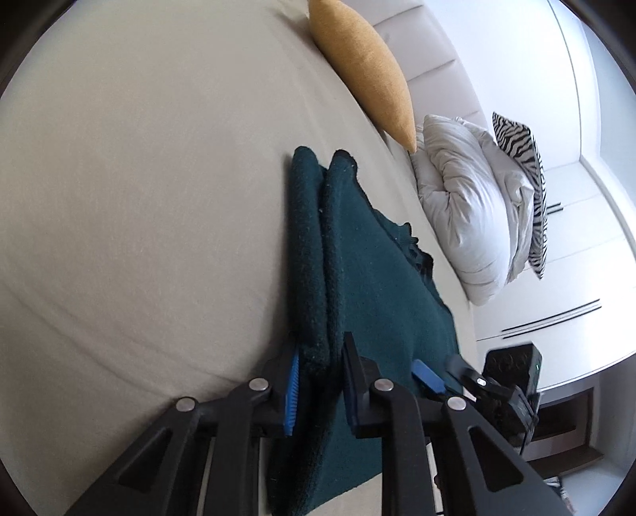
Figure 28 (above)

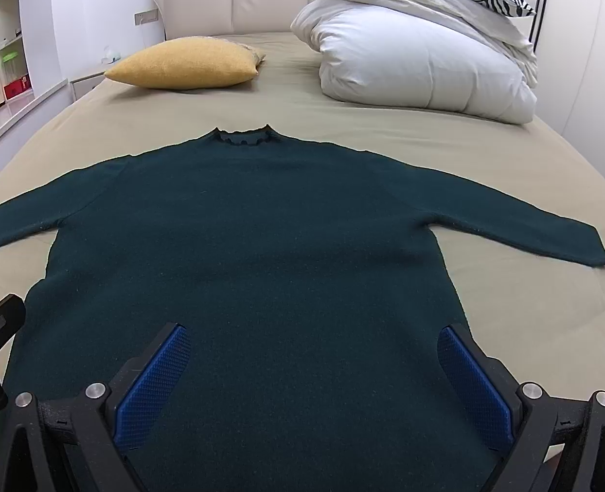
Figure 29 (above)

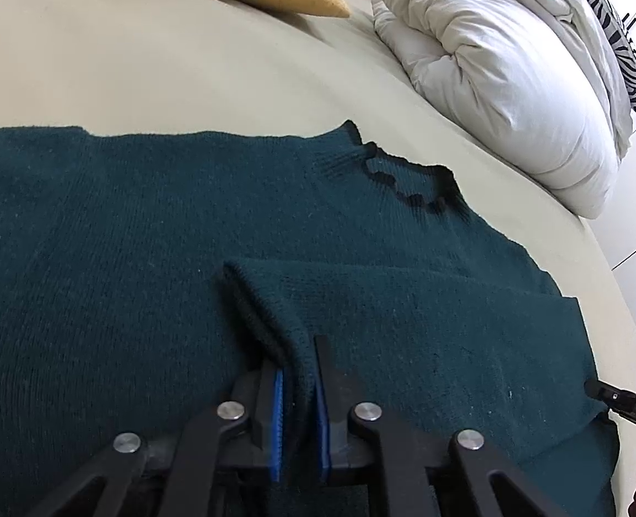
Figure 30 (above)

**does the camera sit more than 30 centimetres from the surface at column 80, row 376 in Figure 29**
No

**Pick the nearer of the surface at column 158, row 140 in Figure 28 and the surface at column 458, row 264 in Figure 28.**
The surface at column 158, row 140 in Figure 28

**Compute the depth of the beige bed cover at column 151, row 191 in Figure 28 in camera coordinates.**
8.2 centimetres

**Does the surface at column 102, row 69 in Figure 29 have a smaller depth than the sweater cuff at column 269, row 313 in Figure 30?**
No

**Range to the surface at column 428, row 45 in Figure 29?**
54.2 centimetres

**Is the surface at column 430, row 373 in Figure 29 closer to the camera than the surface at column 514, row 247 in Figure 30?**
Yes

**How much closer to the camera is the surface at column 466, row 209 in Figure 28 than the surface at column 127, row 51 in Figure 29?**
109.4 centimetres

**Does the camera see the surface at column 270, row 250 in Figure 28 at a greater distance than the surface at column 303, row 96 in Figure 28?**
No

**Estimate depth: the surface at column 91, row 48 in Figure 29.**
141.5 centimetres

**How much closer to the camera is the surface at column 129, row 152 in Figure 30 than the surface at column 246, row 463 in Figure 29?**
2.9 centimetres

